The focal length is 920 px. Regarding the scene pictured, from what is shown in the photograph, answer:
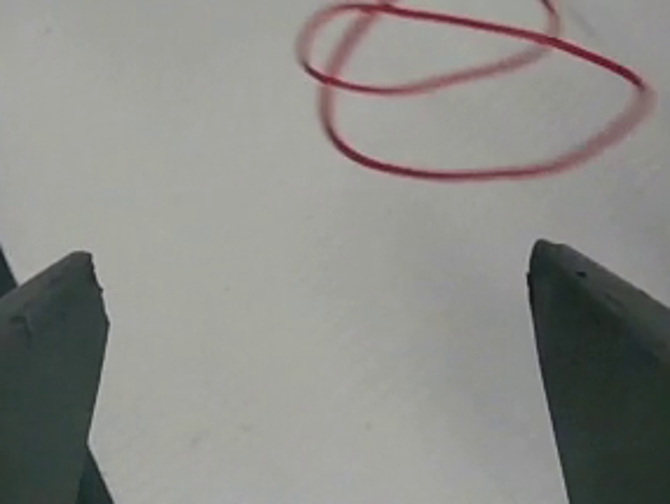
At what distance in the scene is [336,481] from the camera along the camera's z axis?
0.957ft

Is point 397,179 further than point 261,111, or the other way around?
point 261,111

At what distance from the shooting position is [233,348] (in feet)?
1.03

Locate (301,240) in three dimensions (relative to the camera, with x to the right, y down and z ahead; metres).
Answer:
(-0.011, -0.004, 0.306)

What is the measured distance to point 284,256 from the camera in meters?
0.31

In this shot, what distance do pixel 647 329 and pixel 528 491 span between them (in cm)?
16.6

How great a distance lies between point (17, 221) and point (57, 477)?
0.877 ft

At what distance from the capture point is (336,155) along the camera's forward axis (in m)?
0.30

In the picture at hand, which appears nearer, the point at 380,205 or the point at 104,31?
the point at 380,205

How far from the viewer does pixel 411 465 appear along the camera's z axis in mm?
280

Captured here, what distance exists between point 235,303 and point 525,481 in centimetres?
11.2

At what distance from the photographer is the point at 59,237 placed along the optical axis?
36.0cm

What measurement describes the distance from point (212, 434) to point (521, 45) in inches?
6.45

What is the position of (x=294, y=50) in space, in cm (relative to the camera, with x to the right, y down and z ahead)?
(-1.4, -7.0, 31.4)

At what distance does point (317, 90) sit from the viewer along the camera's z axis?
30.8 centimetres

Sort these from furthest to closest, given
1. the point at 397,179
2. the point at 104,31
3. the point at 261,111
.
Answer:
the point at 104,31 > the point at 261,111 > the point at 397,179

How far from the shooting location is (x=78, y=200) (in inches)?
14.05

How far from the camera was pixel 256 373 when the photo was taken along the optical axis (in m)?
0.31

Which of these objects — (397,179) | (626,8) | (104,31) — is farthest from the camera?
(104,31)

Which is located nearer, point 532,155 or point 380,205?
point 532,155

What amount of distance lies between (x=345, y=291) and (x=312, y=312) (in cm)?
1.4

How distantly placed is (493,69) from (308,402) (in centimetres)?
12.0

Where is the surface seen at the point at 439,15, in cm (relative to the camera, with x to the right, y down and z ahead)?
(3.3, -7.6, 28.9)
